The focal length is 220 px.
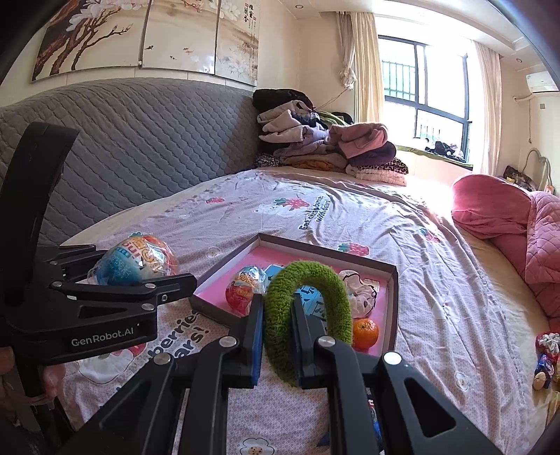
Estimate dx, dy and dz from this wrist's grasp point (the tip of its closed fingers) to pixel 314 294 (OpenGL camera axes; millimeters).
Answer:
(60, -44, -215)

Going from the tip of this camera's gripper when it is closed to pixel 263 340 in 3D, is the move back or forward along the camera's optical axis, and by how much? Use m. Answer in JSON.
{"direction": "back", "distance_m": 0.031}

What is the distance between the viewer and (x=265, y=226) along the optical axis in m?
0.56

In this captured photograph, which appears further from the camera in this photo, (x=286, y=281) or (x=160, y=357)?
(x=286, y=281)

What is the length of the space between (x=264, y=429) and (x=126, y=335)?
17.3cm

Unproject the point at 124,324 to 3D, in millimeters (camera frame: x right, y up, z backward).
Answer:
(-71, -37, -76)

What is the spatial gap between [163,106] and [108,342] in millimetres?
1016

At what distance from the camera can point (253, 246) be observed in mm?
466

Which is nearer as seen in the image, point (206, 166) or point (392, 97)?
point (206, 166)

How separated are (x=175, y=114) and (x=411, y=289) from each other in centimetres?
108.7

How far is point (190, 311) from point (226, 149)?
1077 millimetres

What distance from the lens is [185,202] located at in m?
0.71

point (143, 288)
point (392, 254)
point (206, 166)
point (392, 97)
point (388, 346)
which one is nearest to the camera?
point (143, 288)

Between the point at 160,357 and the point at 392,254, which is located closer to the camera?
the point at 160,357

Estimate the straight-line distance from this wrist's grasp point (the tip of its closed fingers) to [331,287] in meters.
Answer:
0.03

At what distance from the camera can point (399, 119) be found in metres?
2.45

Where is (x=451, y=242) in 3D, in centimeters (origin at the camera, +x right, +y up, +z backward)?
(50.5, 0.8, -47.5)

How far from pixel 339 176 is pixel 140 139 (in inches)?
40.59

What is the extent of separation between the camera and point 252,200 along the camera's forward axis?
0.72 meters

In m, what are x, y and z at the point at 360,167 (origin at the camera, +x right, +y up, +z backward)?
(0.480, 0.450, -1.124)

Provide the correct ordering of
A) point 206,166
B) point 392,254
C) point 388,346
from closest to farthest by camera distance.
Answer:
point 388,346
point 392,254
point 206,166

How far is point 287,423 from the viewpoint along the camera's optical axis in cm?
16.3

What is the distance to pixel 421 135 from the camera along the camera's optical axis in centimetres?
240.5

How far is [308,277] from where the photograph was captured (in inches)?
5.03

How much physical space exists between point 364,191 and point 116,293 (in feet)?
2.97

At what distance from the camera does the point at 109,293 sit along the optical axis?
0.09 meters

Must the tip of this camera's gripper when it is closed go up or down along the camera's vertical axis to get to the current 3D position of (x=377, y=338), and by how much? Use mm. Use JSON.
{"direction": "down", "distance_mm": 80}
